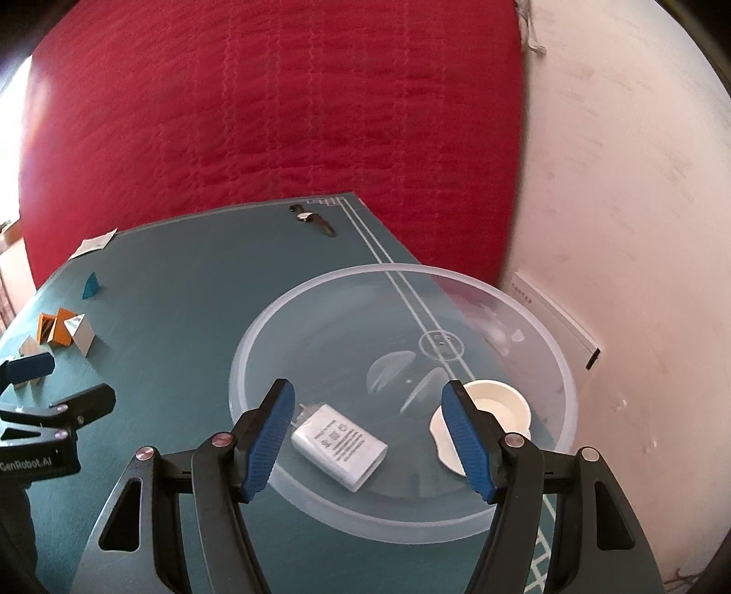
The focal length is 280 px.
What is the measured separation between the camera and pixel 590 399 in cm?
52.4

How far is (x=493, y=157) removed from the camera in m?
0.648

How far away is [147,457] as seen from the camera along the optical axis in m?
0.056

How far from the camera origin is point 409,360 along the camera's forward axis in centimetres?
20.9

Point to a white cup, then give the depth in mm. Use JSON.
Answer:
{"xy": [496, 405], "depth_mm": 155}

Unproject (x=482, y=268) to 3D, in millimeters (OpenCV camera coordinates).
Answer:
(370, -133, 844)

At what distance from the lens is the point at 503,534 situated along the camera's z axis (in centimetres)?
3.9

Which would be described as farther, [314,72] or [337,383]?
[314,72]

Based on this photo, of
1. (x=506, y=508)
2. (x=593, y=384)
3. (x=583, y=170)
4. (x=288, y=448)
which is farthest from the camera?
(x=593, y=384)

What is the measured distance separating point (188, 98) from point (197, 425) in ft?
2.262

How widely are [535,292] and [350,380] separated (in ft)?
2.438

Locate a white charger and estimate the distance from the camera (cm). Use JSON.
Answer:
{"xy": [341, 446], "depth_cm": 12.9}

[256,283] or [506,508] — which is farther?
[256,283]

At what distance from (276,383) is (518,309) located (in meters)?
0.195

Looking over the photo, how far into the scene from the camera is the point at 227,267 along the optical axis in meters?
0.332

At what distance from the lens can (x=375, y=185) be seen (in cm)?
63.9

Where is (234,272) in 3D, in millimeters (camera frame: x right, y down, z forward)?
(-163, -47, 321)

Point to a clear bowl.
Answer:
(256, 347)

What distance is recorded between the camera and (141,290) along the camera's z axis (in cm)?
28.6

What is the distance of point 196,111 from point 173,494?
2.365ft
